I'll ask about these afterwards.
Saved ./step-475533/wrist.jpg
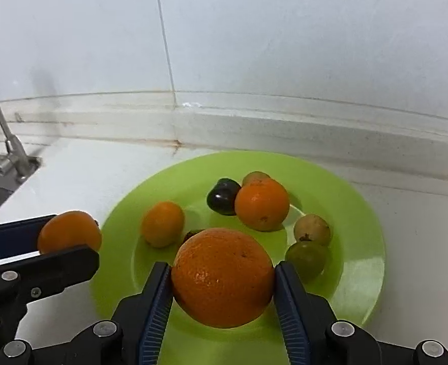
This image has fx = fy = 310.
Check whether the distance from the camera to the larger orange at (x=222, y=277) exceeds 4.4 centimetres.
yes
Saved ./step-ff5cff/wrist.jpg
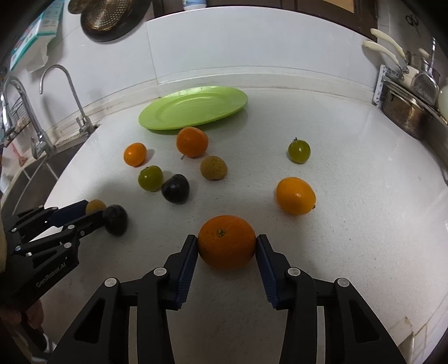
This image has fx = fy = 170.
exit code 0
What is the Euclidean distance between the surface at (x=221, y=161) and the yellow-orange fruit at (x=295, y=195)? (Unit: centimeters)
8.2
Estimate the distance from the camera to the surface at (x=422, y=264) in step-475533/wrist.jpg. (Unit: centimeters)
20.6
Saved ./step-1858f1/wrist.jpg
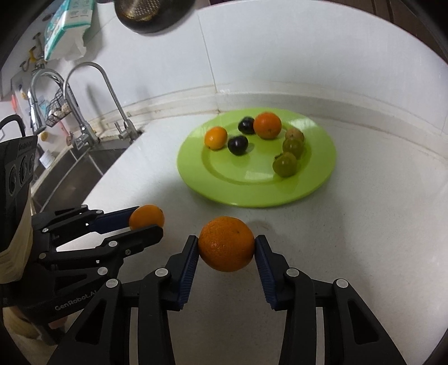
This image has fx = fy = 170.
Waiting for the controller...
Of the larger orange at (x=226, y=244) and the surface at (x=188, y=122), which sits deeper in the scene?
surface at (x=188, y=122)
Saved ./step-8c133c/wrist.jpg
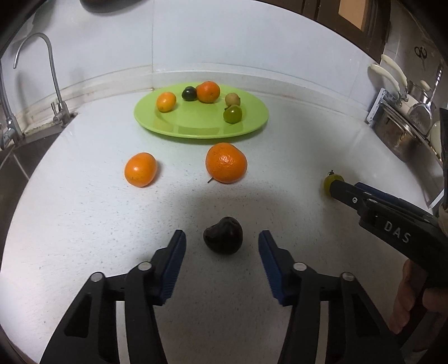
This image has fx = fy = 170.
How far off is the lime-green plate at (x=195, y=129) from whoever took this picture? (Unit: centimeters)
21.6
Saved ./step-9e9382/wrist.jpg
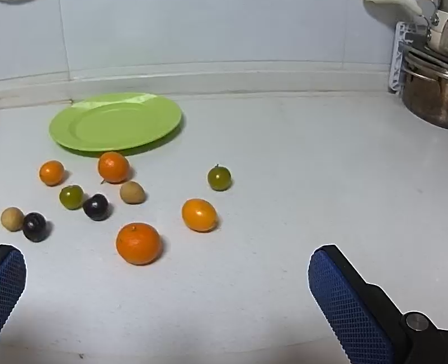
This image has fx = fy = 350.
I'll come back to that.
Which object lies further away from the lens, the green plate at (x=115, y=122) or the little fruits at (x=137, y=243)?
green plate
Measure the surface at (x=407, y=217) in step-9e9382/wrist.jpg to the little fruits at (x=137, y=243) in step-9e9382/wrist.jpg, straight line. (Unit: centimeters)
31.0
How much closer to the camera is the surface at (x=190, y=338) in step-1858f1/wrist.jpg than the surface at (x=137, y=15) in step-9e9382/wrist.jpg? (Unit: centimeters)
47.5
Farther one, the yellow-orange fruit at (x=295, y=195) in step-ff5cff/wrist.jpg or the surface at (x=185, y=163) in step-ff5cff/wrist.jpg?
surface at (x=185, y=163) in step-ff5cff/wrist.jpg
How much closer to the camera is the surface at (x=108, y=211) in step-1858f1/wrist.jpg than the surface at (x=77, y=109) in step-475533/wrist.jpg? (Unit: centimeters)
17.4
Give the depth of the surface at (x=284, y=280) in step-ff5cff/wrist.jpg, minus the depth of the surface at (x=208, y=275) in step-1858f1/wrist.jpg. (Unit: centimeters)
-7.3
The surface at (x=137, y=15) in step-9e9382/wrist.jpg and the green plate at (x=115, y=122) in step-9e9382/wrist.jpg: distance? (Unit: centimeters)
21.8
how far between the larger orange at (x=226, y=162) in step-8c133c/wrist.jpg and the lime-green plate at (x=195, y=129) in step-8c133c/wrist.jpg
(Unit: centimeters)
9.6
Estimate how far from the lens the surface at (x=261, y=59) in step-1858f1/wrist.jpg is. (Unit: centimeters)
24.8
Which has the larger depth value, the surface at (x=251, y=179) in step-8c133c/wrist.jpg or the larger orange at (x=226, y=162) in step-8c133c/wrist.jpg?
surface at (x=251, y=179) in step-8c133c/wrist.jpg
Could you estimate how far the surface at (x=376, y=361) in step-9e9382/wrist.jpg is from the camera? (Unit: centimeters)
7.3
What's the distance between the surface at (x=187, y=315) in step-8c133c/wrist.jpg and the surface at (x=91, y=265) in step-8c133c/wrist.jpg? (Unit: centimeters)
8.9
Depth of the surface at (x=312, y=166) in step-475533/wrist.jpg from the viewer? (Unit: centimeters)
28.0
